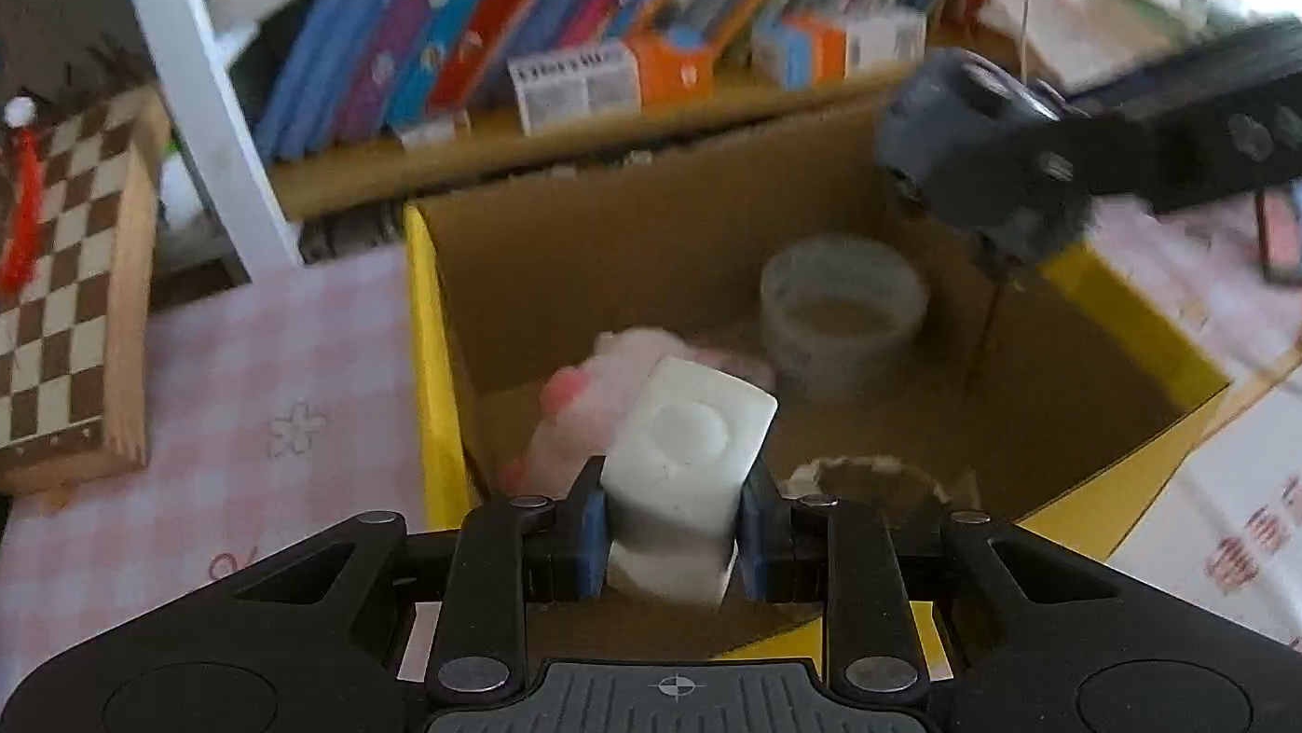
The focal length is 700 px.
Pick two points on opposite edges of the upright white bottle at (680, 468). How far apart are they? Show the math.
Physical size ~ 5.1 cm
Edges: (646, 596), (709, 365)
Apparent size = sqrt((709 - 646)**2 + (596 - 365)**2) = 239 px
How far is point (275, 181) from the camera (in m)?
0.46
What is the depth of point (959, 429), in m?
0.31
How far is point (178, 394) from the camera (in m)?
0.35
